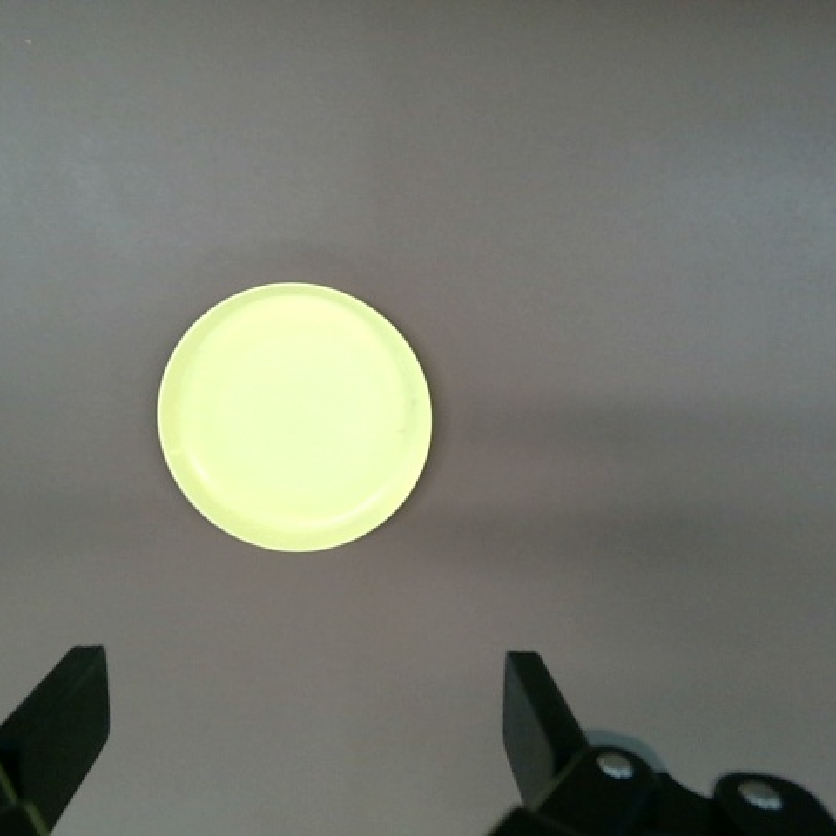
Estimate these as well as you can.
Say how far the tool tip is from the yellow plate located at <293, 410>. (Unit: inches) Round it.
=> 12
